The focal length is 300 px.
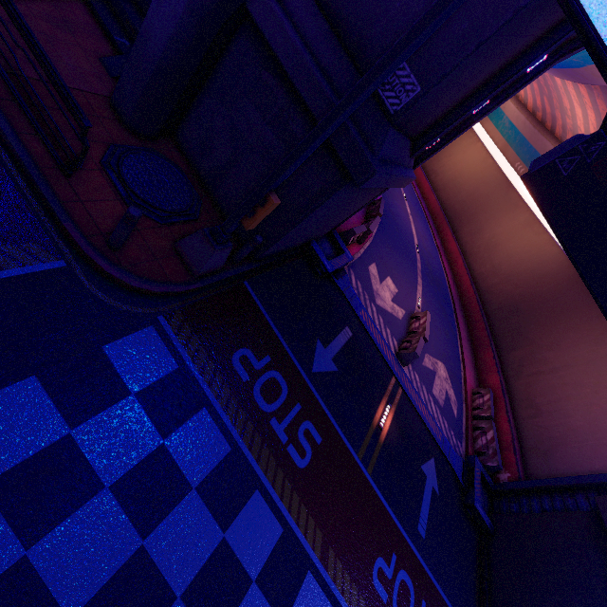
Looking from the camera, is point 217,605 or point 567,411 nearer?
point 217,605

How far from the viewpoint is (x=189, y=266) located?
21.5 ft

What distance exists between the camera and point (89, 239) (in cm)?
531

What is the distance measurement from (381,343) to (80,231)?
9.98 m

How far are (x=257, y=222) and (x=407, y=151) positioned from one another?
4.67 metres

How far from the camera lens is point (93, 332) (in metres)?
4.89

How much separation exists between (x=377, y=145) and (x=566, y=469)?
15.0m

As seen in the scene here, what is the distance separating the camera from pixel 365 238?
1429 centimetres

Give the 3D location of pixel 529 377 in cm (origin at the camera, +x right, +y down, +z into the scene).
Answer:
(1308, 425, 1755)

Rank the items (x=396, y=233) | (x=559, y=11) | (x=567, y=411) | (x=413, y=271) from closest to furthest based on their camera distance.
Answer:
(x=559, y=11), (x=567, y=411), (x=413, y=271), (x=396, y=233)

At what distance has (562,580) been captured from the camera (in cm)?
865

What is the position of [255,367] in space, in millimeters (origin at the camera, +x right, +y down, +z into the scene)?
(-1097, 1467, 6953)

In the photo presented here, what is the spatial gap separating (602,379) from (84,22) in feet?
78.2

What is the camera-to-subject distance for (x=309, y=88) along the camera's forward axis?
584cm

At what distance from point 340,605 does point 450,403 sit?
1064 cm

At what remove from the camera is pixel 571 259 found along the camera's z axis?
148 inches

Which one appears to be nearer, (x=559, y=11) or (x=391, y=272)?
(x=559, y=11)

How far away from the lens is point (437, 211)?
3400 centimetres

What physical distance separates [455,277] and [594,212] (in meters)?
26.8

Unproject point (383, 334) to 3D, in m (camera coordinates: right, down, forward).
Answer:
(3.31, 1.27, 12.54)

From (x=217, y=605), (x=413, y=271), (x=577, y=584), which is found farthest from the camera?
(x=413, y=271)

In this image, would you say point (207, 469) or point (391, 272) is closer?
point (207, 469)

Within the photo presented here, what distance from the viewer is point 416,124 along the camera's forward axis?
22.8 ft
